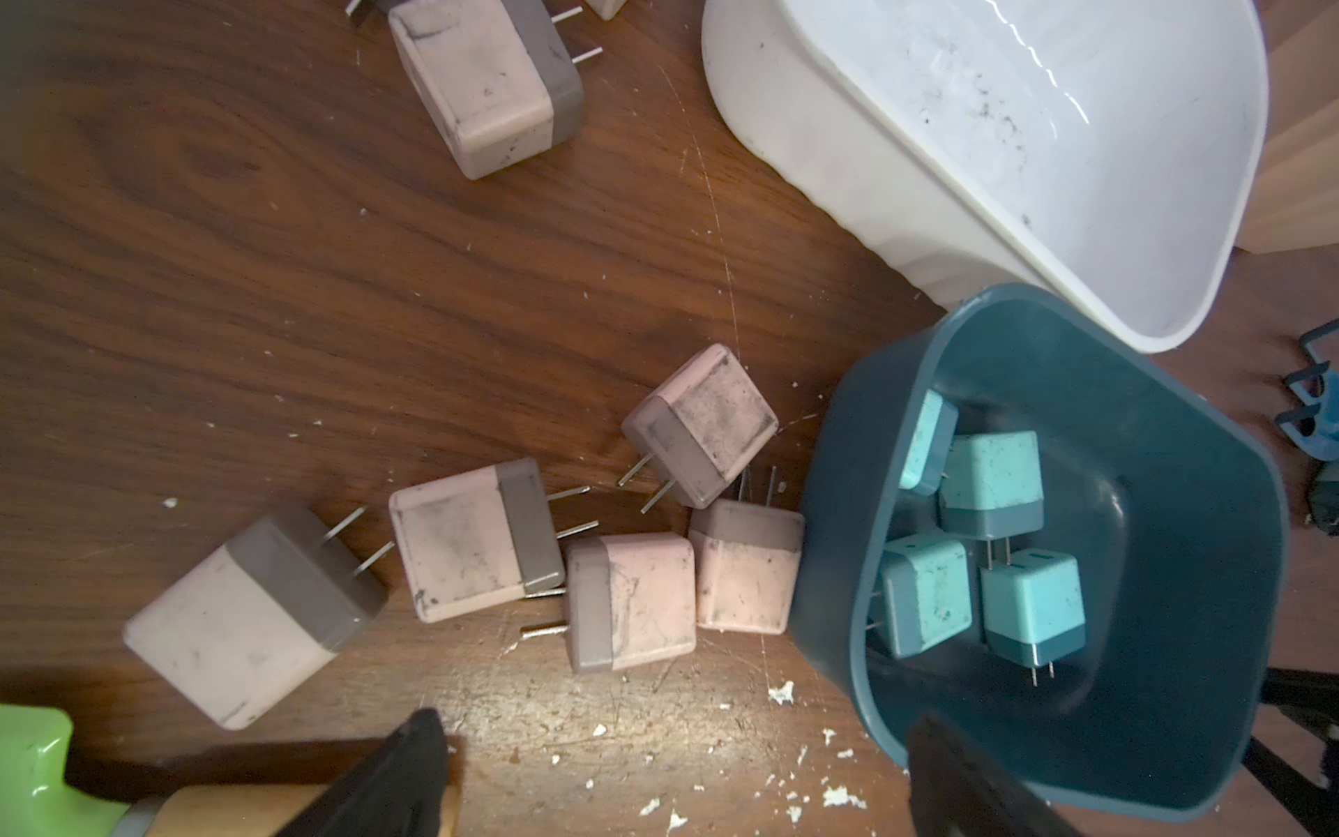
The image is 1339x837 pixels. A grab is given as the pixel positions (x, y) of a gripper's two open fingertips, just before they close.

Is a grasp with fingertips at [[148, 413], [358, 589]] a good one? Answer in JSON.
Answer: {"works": false, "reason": "finger_hits_object"}

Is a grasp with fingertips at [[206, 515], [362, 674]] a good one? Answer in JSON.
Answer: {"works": true}

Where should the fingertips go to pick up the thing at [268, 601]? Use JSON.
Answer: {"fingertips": [[218, 507], [378, 660]]}

